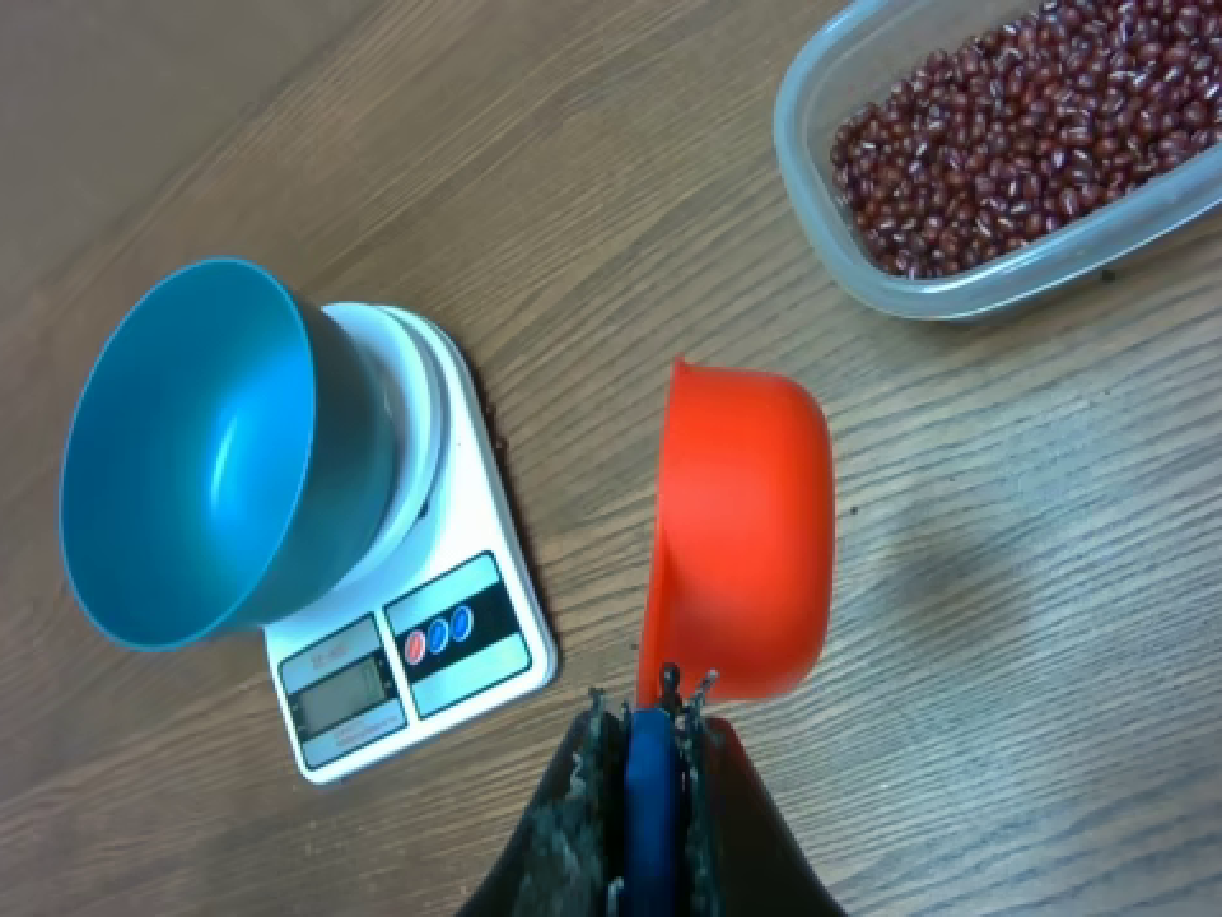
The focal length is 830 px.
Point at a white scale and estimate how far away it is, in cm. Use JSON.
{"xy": [416, 648], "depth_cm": 37.5}
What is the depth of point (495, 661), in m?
0.36
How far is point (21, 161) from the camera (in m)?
0.54
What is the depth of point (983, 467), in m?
0.30
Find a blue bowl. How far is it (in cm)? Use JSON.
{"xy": [230, 434], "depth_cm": 42.2}
